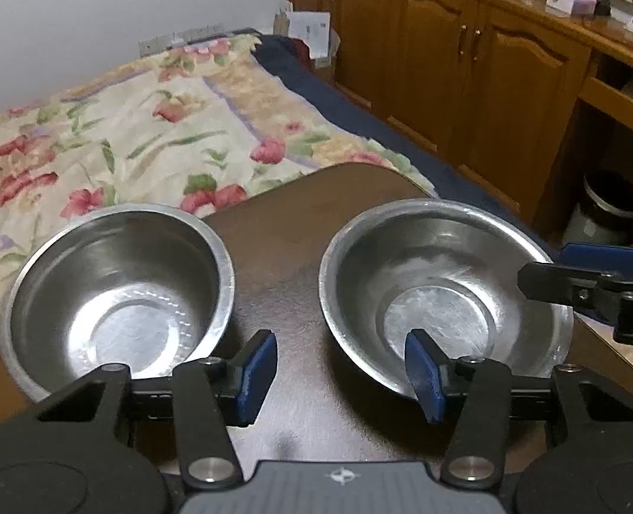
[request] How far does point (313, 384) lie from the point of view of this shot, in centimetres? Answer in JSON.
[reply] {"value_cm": 21.8}
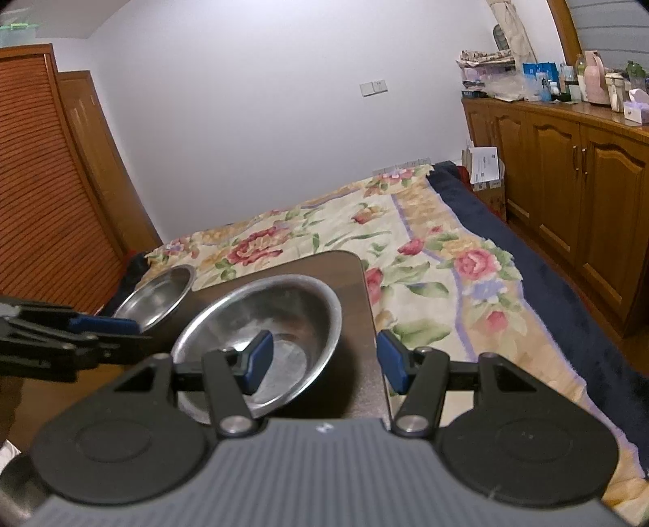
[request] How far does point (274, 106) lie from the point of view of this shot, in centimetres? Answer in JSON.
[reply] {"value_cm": 177.7}
